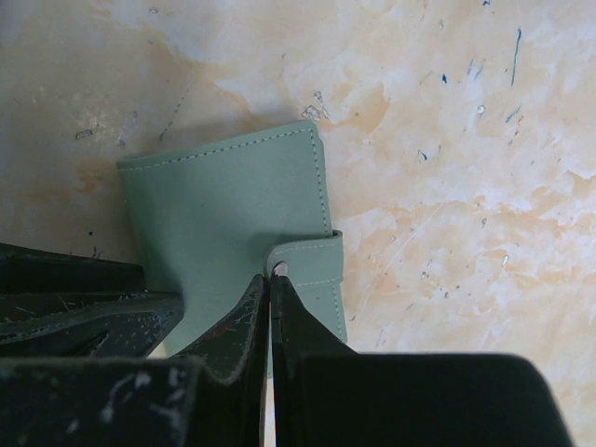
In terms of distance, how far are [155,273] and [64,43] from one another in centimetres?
8.5

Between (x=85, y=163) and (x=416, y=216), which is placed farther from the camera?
(x=416, y=216)

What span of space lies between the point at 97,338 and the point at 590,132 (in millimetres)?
251

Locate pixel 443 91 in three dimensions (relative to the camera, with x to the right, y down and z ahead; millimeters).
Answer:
(65, -59, 182)

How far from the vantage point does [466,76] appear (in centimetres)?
18.3

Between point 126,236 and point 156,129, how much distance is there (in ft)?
0.14

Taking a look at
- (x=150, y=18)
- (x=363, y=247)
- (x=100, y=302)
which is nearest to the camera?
(x=100, y=302)

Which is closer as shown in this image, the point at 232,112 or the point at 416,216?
the point at 232,112

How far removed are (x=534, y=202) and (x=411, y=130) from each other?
0.09m

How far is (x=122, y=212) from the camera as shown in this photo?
151 millimetres

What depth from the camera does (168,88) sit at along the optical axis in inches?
5.68

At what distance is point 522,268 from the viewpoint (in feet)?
0.76

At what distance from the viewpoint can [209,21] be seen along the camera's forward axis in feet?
0.47

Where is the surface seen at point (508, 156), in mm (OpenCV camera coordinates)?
(105, -33, 205)

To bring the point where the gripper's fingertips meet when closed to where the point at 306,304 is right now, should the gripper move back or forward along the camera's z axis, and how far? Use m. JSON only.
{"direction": "forward", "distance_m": 0.022}

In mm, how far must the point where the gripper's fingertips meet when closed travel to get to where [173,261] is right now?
39

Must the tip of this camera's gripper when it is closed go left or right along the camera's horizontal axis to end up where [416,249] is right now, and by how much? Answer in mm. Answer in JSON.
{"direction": "right", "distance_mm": 68}

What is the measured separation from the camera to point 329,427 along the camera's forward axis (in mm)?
31

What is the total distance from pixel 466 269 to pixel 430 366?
0.655 ft

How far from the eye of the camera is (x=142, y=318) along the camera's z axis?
0.411 ft

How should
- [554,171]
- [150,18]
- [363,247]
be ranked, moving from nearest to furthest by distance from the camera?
1. [150,18]
2. [363,247]
3. [554,171]

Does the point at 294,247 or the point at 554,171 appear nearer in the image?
the point at 294,247

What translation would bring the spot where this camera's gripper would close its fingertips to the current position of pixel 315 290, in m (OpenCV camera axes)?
(0.016, 0.006, 0.020)

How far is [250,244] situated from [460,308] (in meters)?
0.13

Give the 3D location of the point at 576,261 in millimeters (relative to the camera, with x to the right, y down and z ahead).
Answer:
(166, 23, 244)

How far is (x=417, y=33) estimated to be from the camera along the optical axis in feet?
0.56

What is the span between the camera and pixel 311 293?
169 millimetres
